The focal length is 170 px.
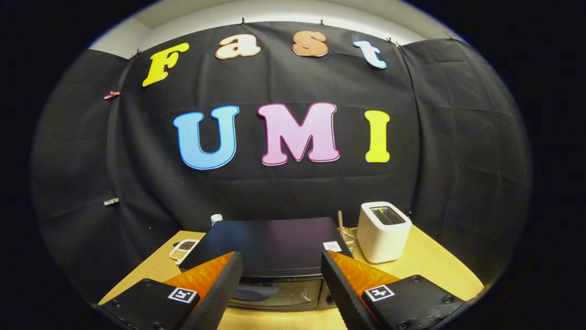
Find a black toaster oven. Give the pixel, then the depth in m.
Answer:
[268, 245], 0.317 m

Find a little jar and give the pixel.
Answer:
[216,218]

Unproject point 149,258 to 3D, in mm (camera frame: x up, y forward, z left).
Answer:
(-409, 405, 572)

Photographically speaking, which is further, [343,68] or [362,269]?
[343,68]

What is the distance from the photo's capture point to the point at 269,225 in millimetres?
417

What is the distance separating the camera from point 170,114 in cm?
72.2

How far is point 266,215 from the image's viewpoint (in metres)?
0.817

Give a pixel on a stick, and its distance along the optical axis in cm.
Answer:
[340,219], 58.9 cm

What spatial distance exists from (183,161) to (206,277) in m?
0.840

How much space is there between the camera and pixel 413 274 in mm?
317

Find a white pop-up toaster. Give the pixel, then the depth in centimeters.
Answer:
(383, 231), 41.2 centimeters

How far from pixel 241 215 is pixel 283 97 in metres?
0.699

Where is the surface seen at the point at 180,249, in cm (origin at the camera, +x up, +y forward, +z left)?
(-37.7, 51.2, 45.1)

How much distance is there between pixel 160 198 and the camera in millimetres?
708

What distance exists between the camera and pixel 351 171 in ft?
2.792

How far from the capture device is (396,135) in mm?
871

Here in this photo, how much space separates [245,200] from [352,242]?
533 millimetres

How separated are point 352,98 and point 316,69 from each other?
260 millimetres

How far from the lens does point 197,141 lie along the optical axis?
0.752 m
